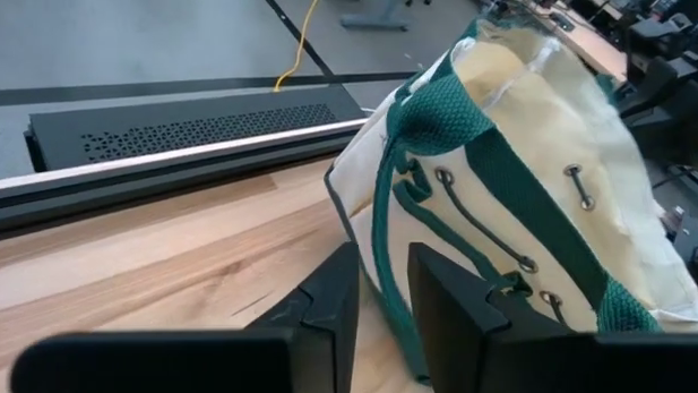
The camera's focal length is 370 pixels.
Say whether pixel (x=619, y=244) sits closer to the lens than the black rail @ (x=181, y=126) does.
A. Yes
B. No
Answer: A. Yes
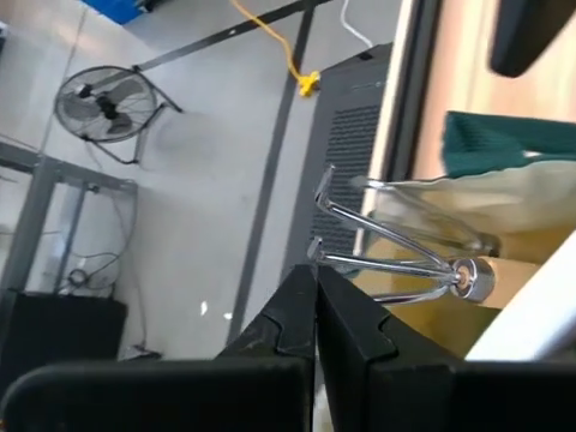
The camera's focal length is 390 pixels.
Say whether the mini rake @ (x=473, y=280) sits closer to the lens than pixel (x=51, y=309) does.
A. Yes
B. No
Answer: A. Yes
